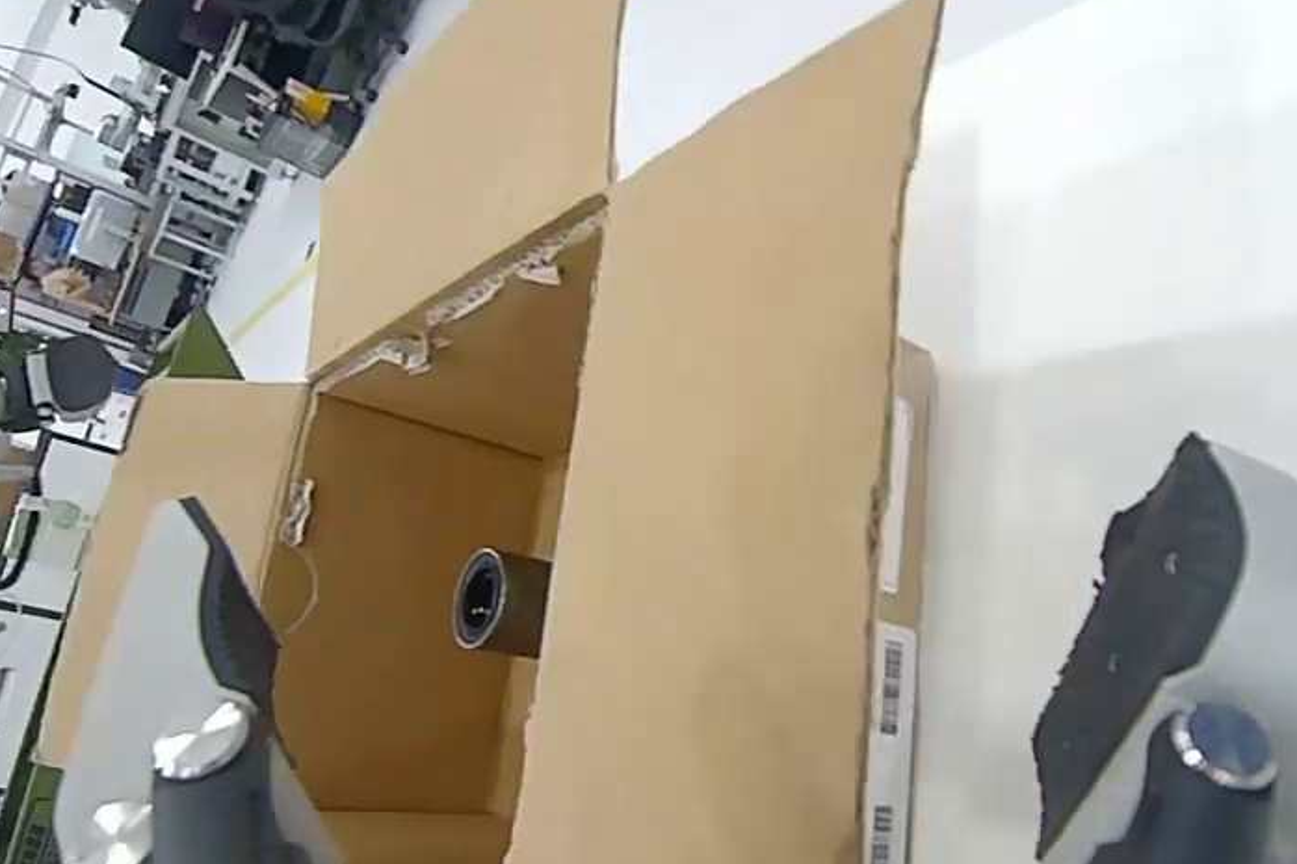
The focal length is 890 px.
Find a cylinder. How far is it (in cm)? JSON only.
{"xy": [485, 602], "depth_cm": 45.4}
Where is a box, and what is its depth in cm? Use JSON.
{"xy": [740, 437], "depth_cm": 17.5}
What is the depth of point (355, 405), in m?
0.50
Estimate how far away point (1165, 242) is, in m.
0.29
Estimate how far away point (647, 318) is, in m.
0.21
